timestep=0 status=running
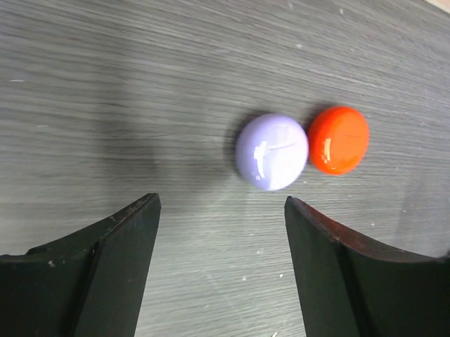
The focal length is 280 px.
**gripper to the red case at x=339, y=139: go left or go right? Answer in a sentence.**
It's right for the red case at x=339, y=139.

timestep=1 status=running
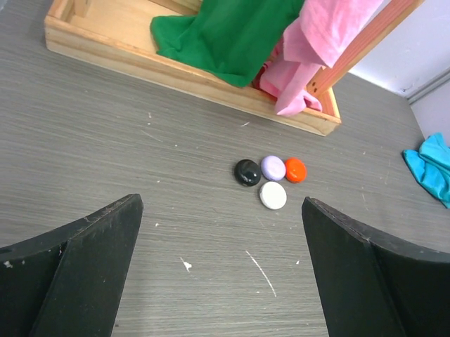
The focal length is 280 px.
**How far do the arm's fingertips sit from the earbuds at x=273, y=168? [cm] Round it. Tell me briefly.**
approx 35 cm

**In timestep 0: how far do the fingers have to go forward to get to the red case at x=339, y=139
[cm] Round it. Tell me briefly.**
About 5 cm, forward only.

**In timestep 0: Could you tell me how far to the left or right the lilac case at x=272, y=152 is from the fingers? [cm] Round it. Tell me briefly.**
3 cm to the right, approximately.

